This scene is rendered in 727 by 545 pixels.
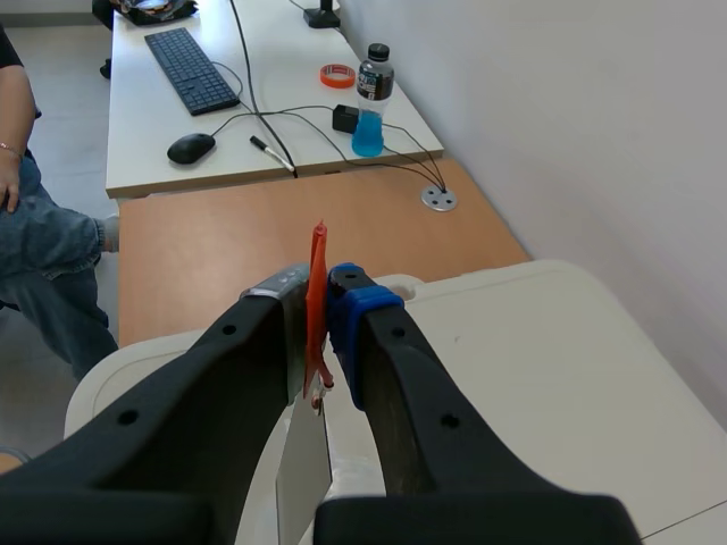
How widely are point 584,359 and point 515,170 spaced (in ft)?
1.532

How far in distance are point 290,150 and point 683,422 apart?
0.797 m

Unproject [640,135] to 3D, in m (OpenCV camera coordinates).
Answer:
(0.351, -0.175, 0.571)

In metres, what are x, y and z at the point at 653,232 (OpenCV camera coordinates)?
(0.375, -0.050, 0.581)

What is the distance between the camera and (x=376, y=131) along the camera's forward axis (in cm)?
92.7

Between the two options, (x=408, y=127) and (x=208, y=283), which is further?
(x=408, y=127)

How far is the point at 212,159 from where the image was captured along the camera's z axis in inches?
34.86

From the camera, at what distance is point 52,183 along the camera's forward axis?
1723 millimetres

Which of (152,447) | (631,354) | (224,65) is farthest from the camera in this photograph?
(224,65)

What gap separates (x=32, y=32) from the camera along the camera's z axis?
7.926 ft

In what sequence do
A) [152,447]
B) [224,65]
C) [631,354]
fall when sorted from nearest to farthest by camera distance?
[152,447] < [631,354] < [224,65]

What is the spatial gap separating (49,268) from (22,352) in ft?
2.303

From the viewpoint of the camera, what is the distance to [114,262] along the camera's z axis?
1.547m

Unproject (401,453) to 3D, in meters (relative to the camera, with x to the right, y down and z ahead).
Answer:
(0.005, 0.030, 0.072)

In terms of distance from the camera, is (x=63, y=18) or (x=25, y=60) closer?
(x=25, y=60)

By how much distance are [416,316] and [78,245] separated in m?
0.825

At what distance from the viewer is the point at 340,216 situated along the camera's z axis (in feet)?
2.737

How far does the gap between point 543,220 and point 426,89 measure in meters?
0.467

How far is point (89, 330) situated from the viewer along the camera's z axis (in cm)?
109.2

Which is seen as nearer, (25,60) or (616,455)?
(616,455)

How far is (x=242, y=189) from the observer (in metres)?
0.855

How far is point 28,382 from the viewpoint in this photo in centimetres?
134.0
